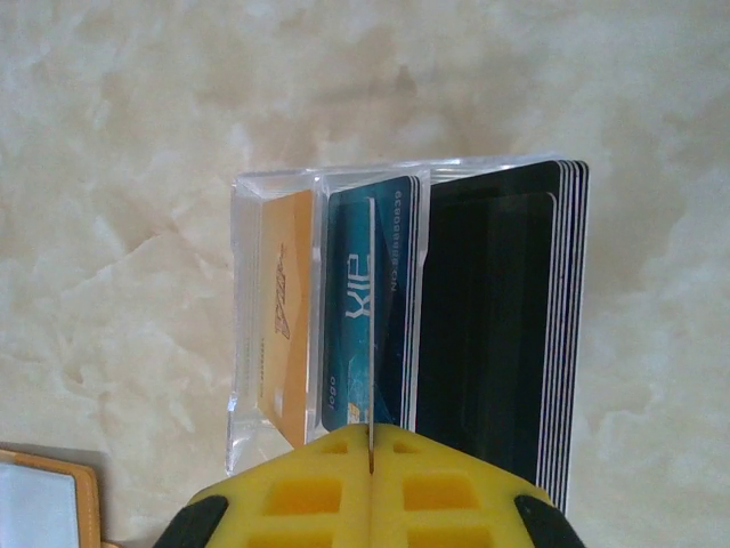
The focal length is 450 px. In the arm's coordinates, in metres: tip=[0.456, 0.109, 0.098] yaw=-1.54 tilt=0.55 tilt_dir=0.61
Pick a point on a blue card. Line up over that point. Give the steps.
Blue card: pixel (348, 297)
Going straight down, the gripper lands at: (400, 411)
Gap right in the picture ≈ -0.022 m
Gap up in the picture ≈ 0.029 m
Picture right, in the arm's axes = (cos(yaw), sin(yaw)) = (cos(-1.54), sin(-1.54)) = (0.031, -1.000)
Picture up, in the arm's axes = (-sin(yaw), cos(yaw)) = (1.000, 0.031)
Move = gap right × picture right + gap up × picture up = -0.022 × (0.031, -1.000) + 0.029 × (1.000, 0.031) = (0.028, 0.023) m
Goal = tip + move = (0.456, 0.109) + (0.028, 0.023) = (0.484, 0.132) m
Distance to move = √(0.028² + 0.023²) = 0.036 m
Already lined up (within 0.02 m)? 0.036 ≥ 0.02, so no
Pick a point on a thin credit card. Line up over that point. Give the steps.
Thin credit card: pixel (350, 343)
Going straight down, the gripper lands at: (400, 411)
Gap right in the picture ≈ -0.021 m
Gap up in the picture ≈ 0.015 m
Picture right, in the arm's axes = (cos(yaw), sin(yaw)) = (cos(-1.54), sin(-1.54)) = (0.031, -1.000)
Picture up, in the arm's axes = (-sin(yaw), cos(yaw)) = (1.000, 0.031)
Move = gap right × picture right + gap up × picture up = -0.021 × (0.031, -1.000) + 0.015 × (1.000, 0.031) = (0.014, 0.021) m
Goal = tip + move = (0.456, 0.109) + (0.014, 0.021) = (0.470, 0.130) m
Distance to move = √(0.014² + 0.021²) = 0.025 m
Already lined up (within 0.02 m)? 0.025 ≥ 0.02, so no
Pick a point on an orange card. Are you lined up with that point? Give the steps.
Orange card: pixel (285, 308)
Going straight down, the gripper lands at: (400, 411)
Gap right in the picture ≈ -0.047 m
Gap up in the picture ≈ 0.024 m
Picture right, in the arm's axes = (cos(yaw), sin(yaw)) = (cos(-1.54), sin(-1.54)) = (0.031, -1.000)
Picture up, in the arm's axes = (-sin(yaw), cos(yaw)) = (1.000, 0.031)
Move = gap right × picture right + gap up × picture up = -0.047 × (0.031, -1.000) + 0.024 × (1.000, 0.031) = (0.023, 0.048) m
Goal = tip + move = (0.456, 0.109) + (0.023, 0.048) = (0.479, 0.157) m
Distance to move = √(0.023² + 0.048²) = 0.053 m
Lined up (within 0.02 m)? 0.053 ≥ 0.02, so no
